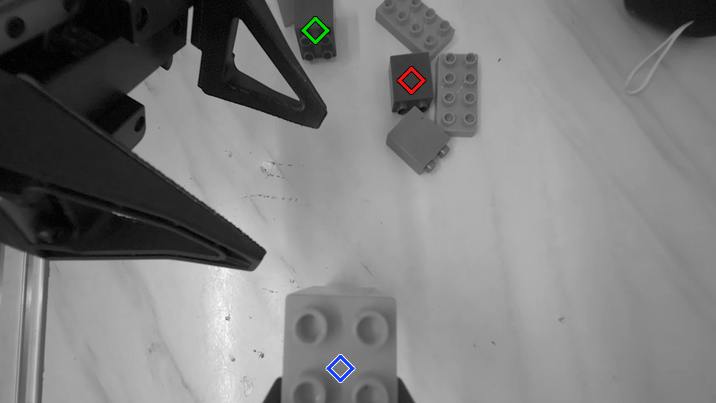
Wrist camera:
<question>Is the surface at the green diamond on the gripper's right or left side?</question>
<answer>left</answer>
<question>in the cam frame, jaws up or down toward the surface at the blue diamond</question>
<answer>up</answer>
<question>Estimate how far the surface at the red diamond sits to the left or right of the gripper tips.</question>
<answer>right: 5.8 centimetres</answer>
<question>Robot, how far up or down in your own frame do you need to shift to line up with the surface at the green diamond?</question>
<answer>up: 12.7 centimetres</answer>
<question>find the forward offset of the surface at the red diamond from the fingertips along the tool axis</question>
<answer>approx. 19.0 centimetres</answer>
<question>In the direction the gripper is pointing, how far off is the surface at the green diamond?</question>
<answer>approx. 20.4 centimetres</answer>
